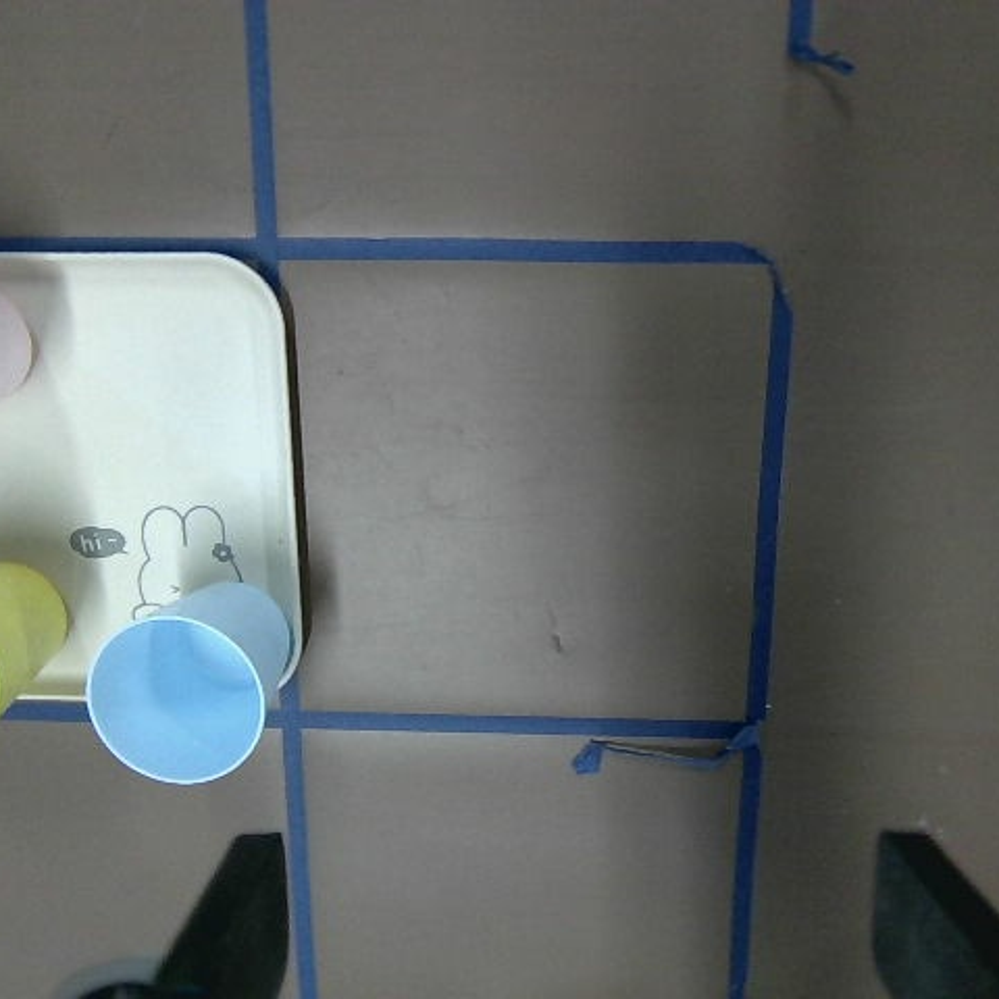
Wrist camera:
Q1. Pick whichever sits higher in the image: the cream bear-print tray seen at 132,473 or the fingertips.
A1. the cream bear-print tray seen at 132,473

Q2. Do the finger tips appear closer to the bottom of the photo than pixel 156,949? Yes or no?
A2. no

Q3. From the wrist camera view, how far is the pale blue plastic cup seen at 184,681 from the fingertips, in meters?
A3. 0.341 meters

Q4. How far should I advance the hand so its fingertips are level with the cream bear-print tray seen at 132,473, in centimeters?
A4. 31.4 centimeters

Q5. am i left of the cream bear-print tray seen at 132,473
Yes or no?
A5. no

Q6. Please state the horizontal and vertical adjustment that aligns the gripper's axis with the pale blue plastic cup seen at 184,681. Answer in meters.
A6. left: 0.169 meters, down: 0.058 meters

